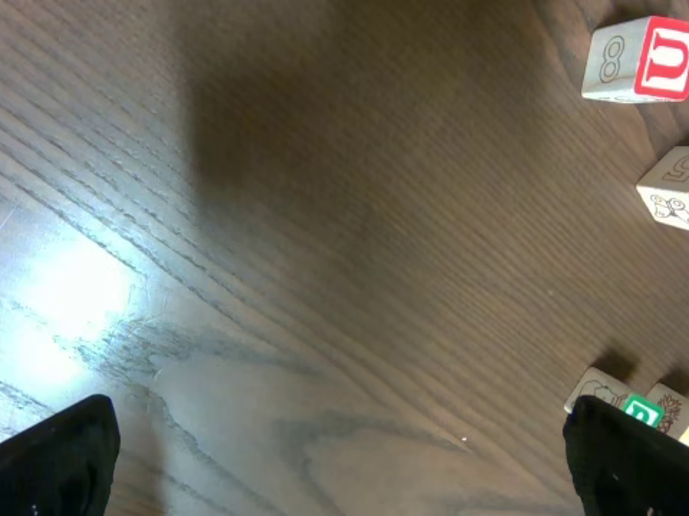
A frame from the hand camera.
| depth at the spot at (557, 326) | 0.258 m |
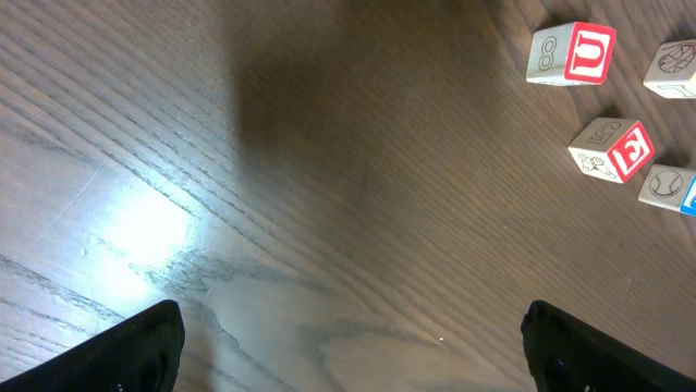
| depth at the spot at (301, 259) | 0.218 m |
